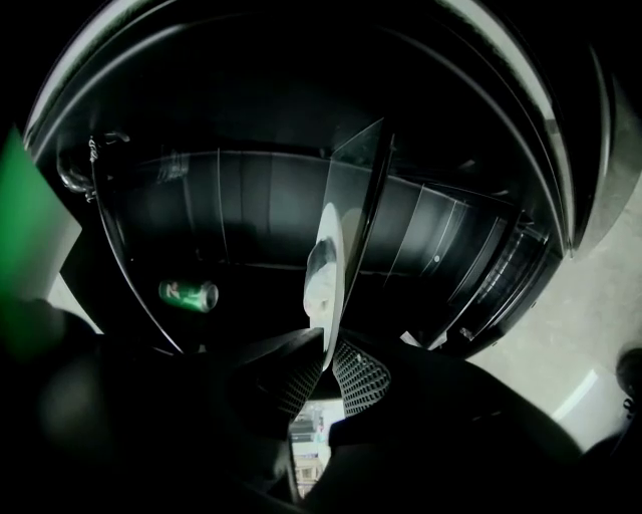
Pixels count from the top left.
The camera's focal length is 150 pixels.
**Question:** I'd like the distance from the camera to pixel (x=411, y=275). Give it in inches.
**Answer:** 17.5 in

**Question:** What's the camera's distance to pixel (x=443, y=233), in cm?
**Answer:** 38.5 cm

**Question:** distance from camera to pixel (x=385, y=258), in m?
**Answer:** 0.399 m

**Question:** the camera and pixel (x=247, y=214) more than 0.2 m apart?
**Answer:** yes

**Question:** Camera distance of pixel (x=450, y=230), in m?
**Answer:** 0.373 m

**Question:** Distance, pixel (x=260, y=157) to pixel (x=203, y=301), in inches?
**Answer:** 11.6 in

